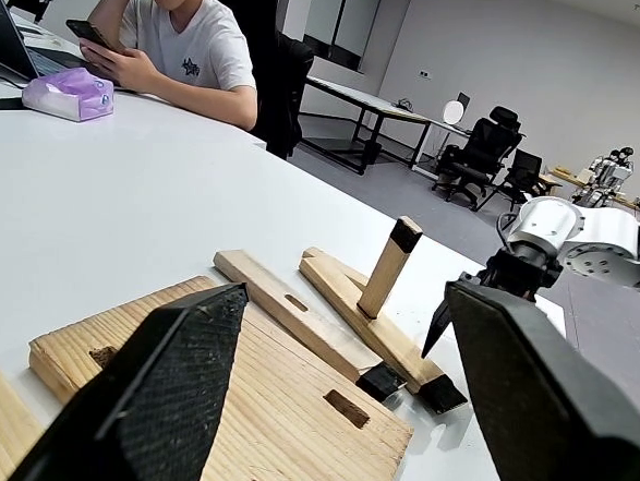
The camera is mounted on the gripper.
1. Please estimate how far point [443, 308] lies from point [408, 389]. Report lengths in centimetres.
Around 8.5 centimetres.
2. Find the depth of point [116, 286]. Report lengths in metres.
I'd estimate 0.309 metres.
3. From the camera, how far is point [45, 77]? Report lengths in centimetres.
59.4 centimetres.
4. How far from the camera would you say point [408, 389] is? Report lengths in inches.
11.8 inches from the camera.
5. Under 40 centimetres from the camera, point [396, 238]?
Yes
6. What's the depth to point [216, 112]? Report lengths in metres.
Looks like 0.896 metres.
